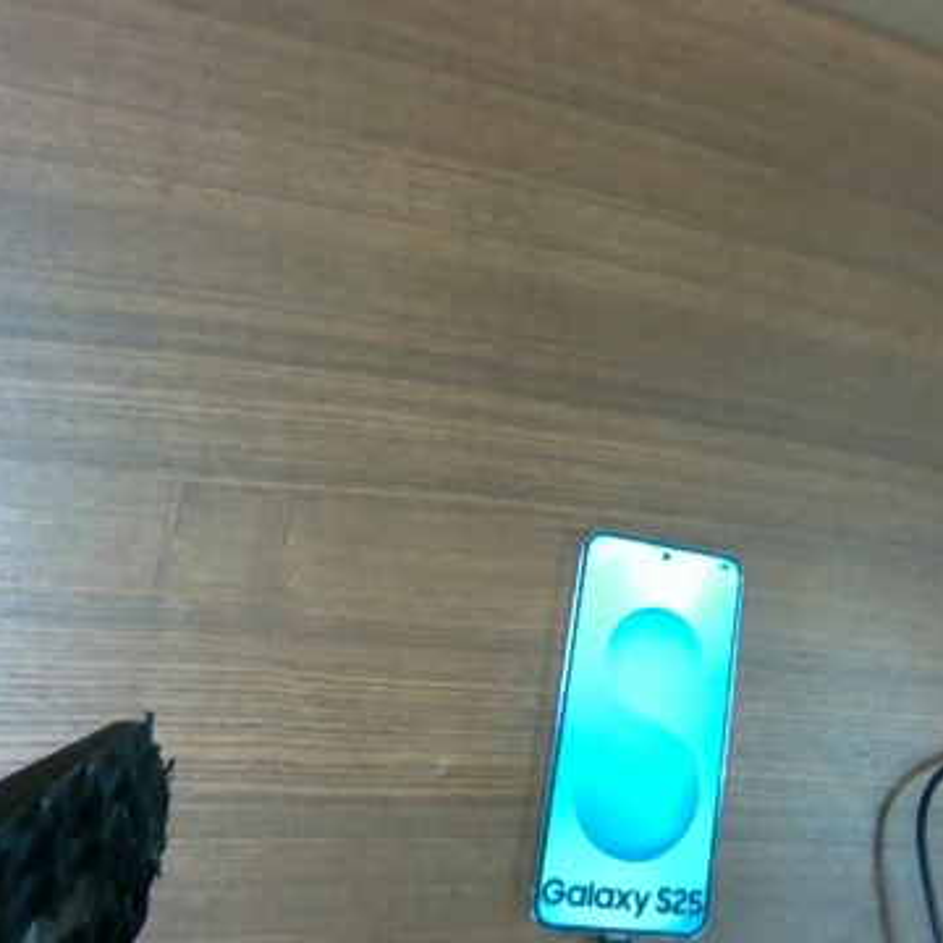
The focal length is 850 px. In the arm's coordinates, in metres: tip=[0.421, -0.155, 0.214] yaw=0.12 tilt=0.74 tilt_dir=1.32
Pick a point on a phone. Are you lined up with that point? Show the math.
Phone: pixel (624, 876)
Where the gripper would land if it went straight down: (374, 701)
Gap right in the image ≈ 0.094 m
Gap up in the image ≈ -0.063 m
Image right, in the arm's axes = (cos(yaw), sin(yaw)) = (cos(0.12), sin(0.12)) = (0.993, 0.120)
Image up, in the arm's axes = (-sin(yaw), cos(yaw)) = (-0.120, 0.993)
Move = gap right × image right + gap up × image up = 0.094 × (0.993, 0.120) + (-0.063) × (-0.120, 0.993) = (0.101, -0.051) m
Target = tip + move = (0.421, -0.155) + (0.101, -0.051) = (0.522, -0.206) m
Length of the move = √(0.101² + (-0.051)²) = 0.113 m
Lined up (within 0.02 m)? 0.113 ≥ 0.02, so no
